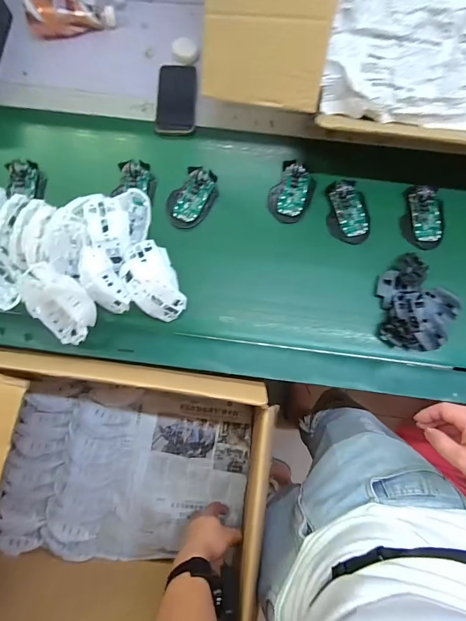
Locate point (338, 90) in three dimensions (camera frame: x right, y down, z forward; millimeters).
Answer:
(164, -341, 506)

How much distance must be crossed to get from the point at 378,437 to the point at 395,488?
0.09m

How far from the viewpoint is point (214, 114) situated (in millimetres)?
614

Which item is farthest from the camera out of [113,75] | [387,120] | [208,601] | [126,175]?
[113,75]

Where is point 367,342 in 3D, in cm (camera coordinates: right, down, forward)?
(22.4, 5.4, 53.6)

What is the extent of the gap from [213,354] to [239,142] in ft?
1.31

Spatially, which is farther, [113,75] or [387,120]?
[113,75]

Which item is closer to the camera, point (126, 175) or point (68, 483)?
point (126, 175)

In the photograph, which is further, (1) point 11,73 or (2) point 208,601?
(1) point 11,73

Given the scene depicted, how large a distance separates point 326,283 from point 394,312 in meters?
0.12

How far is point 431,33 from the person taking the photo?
1.508 ft

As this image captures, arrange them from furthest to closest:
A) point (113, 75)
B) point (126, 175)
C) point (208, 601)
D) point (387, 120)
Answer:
point (113, 75) > point (126, 175) > point (387, 120) > point (208, 601)

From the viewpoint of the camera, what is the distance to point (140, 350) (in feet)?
1.77

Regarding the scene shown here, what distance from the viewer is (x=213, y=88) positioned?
47.4 cm

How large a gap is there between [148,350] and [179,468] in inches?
12.35

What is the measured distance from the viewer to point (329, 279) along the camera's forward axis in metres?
0.56

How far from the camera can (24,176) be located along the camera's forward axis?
1.922ft

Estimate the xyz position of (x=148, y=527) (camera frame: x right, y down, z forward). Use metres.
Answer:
(-0.173, 0.445, 0.666)

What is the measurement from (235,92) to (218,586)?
702mm

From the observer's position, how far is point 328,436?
610mm

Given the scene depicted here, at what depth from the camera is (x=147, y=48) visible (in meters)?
0.65

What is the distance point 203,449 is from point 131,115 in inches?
26.88

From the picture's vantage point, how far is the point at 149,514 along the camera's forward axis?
672mm
